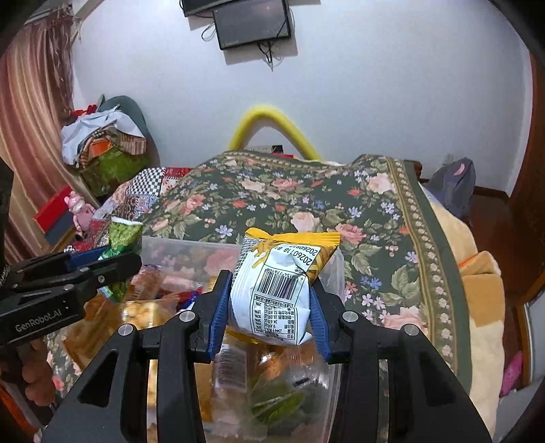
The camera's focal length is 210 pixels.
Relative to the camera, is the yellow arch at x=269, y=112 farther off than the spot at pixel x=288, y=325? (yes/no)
Yes

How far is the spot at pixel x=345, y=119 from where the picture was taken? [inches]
I'd estimate 41.3 inches.

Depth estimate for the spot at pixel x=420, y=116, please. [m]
The depth is 0.879 metres.

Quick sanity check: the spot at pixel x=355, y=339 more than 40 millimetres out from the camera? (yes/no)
Yes

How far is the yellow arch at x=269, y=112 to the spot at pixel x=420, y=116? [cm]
The distance is about 93.6 centimetres.

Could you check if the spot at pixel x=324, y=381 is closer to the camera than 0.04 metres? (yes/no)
No

